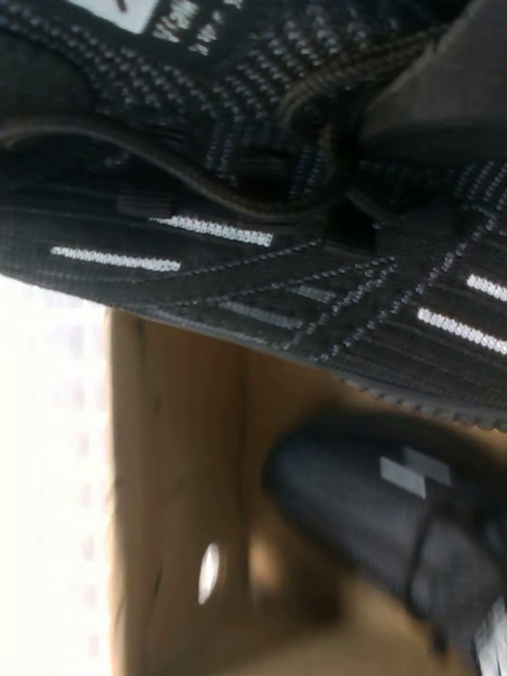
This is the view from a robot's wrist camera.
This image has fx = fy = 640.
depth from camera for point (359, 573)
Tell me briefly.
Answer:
Roughly 34.0 cm from the viewpoint.
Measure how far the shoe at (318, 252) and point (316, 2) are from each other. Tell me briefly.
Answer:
~4.7 cm
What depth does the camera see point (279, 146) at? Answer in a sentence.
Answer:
It's about 11.2 cm away.
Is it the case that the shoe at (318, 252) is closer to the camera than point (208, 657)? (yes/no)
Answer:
Yes
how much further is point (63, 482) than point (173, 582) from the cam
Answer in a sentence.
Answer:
It's 14.2 cm farther away.
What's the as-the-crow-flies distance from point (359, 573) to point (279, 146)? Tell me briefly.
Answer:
roughly 28.1 cm
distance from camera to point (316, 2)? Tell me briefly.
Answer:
Close to 8.8 cm.
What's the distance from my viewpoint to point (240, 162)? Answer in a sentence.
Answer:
I'd estimate 11.4 cm.
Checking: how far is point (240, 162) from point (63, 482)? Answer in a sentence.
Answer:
It's about 42.7 cm.
